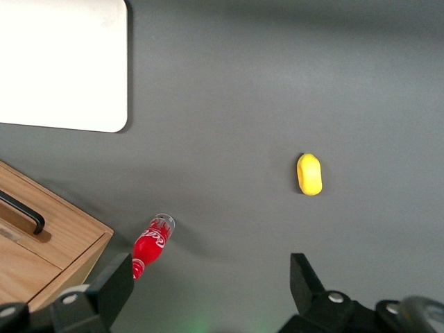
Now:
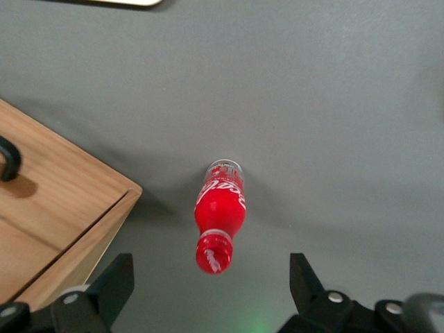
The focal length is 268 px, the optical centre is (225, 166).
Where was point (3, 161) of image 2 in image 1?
[35, 223]
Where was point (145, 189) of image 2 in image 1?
[115, 231]
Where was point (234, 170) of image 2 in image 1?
[164, 221]
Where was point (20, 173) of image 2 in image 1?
[43, 228]
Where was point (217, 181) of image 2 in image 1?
[148, 230]
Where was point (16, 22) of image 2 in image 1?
[43, 139]
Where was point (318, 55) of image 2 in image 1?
[211, 155]
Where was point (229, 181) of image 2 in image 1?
[155, 230]
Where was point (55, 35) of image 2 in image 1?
[63, 145]
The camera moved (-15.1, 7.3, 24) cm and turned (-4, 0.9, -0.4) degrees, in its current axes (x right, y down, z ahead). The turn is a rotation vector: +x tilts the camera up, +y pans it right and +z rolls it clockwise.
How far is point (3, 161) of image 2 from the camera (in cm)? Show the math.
In image 1: (35, 223)
Lens distortion: small
With the camera's turn undone = (35, 223) rotated by (4, -0.9, 0.4) degrees = (31, 203)
Shift in y = 203 - 161 = 42 px
Pixels from centre = 203 - 166 = 37 px
Depth = (focal length · move down - pixels from centre · move ahead) / shift = (268 · 7.3 - 37 · 24) / 42 = (1956.4 - 888) / 42 = 1068.4 / 42 = 25.4 cm
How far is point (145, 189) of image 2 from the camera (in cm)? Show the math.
In image 1: (115, 231)
Lens distortion: small
With the camera's turn undone = (115, 231) rotated by (4, -0.9, 0.4) degrees = (111, 211)
Shift in x = 111 - 145 = -34 px
Pixels from centre = 111 - 225 = -114 px
Depth = (focal length · move right - pixels from centre · move ahead) / shift = (268 · (-15.1) - (-114) · 24) / (-34) = (-4046.8 - (-2736)) / (-34) = -1310.8 / (-34) = 38.6 cm
